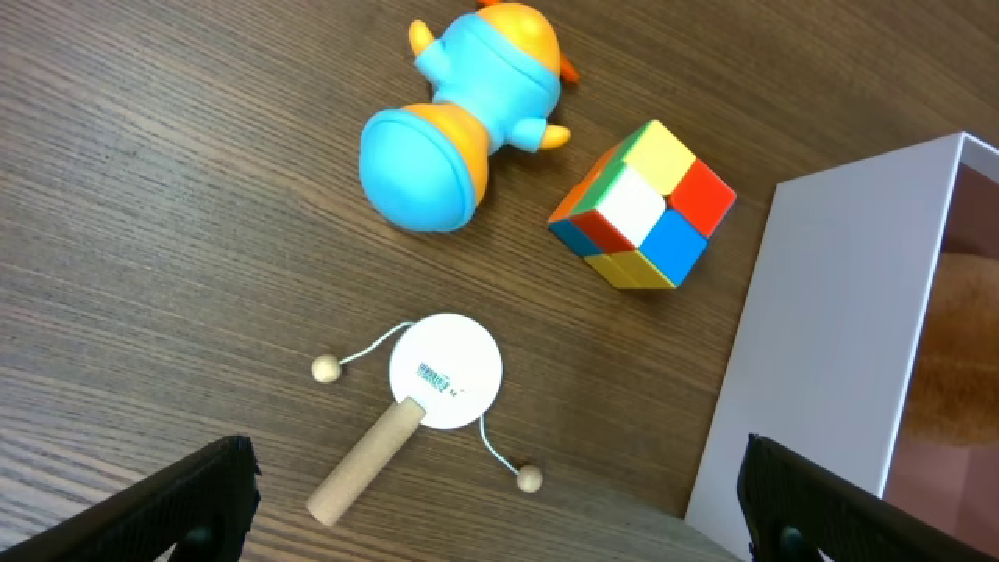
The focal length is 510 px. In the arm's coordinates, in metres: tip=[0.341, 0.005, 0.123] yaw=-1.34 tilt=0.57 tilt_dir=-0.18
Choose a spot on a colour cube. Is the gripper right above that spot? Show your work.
Colour cube: at (636, 219)
Spot straight below the gripper: (422, 378)
Offset right in the image ≈ 0.079 m
Offset up in the image ≈ 0.067 m
Image right, in the arm's axes = (cos(yaw), sin(yaw)) = (cos(-1.34), sin(-1.34)) = (0.229, -0.973)
Image up, in the arm's axes = (-sin(yaw), cos(yaw)) = (0.973, 0.229)
Move = offset right · image right + offset up · image up = 0.079 · (0.229, -0.973) + 0.067 · (0.973, 0.229) = (0.083, -0.062) m
Goal = tip + move = (0.341, 0.005) + (0.083, -0.062) = (0.424, -0.057) m
Distance to move = √(0.083² + (-0.062)²) = 0.104 m
Lined up (within 0.02 m)? 0.104 ≥ 0.02, so no
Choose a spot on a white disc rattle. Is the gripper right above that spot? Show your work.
White disc rattle: at (445, 364)
Spot straight below the gripper: (422, 378)
Offset right in the image ≈ 0.011 m
Offset up in the image ≈ 0.006 m
Image right, in the arm's axes = (cos(yaw), sin(yaw)) = (cos(-1.34), sin(-1.34)) = (0.229, -0.973)
Image up, in the arm's axes = (-sin(yaw), cos(yaw)) = (0.973, 0.229)
Move = offset right · image right + offset up · image up = 0.011 · (0.229, -0.973) + 0.006 · (0.973, 0.229) = (0.008, -0.009) m
Goal = tip + move = (0.341, 0.005) + (0.008, -0.009) = (0.349, -0.004) m
Distance to move = √(0.008² + (-0.009)²) = 0.012 m
Lined up (within 0.02 m)? 0.012 < 0.02, so yes
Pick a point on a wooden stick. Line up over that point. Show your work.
Wooden stick: at (397, 423)
Spot straight below the gripper: (422, 378)
Offset right in the image ≈ -0.010 m
Offset up in the image ≈ -0.018 m
Image right, in the arm's axes = (cos(yaw), sin(yaw)) = (cos(-1.34), sin(-1.34)) = (0.229, -0.973)
Image up, in the arm's axes = (-sin(yaw), cos(yaw)) = (0.973, 0.229)
Move = offset right · image right + offset up · image up = -0.010 · (0.229, -0.973) + (-0.018) · (0.973, 0.229) = (-0.020, 0.006) m
Goal = tip + move = (0.341, 0.005) + (-0.020, 0.006) = (0.321, 0.011) m
Distance to move = √((-0.020)² + 0.006²) = 0.021 m
Lined up already (within 0.02 m)? 0.021 ≥ 0.02, so no
